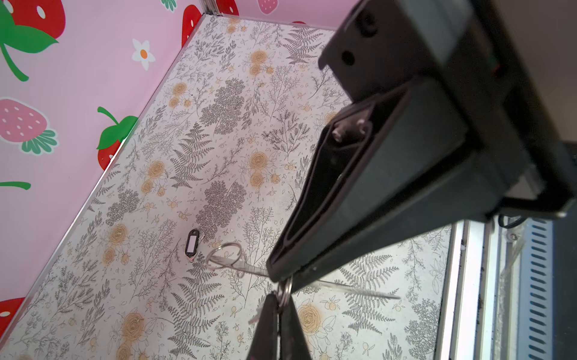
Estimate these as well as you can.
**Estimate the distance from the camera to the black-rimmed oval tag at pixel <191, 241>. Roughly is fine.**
39 cm

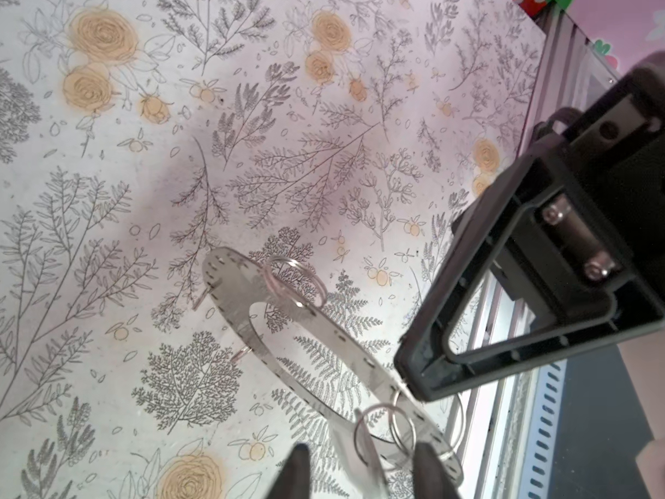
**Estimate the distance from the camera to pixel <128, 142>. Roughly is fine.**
26 cm

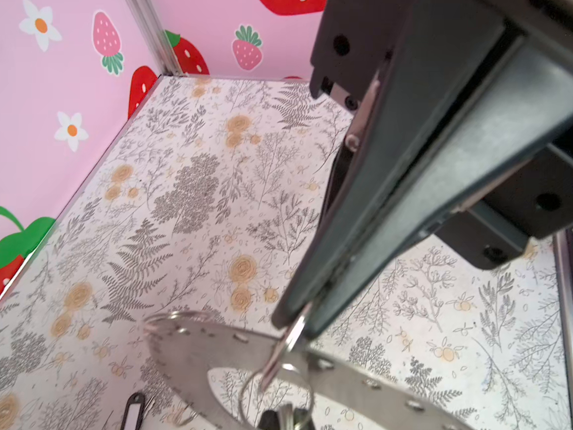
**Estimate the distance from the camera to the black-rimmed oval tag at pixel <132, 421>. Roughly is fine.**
36 cm

